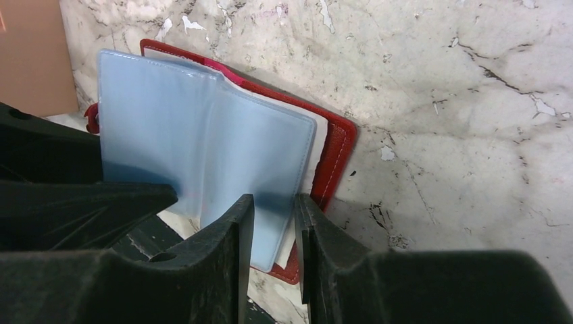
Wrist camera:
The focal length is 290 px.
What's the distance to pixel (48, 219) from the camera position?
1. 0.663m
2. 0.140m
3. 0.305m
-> 2.
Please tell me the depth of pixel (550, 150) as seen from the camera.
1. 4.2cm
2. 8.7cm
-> 2.
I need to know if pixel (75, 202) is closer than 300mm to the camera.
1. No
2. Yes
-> 2.
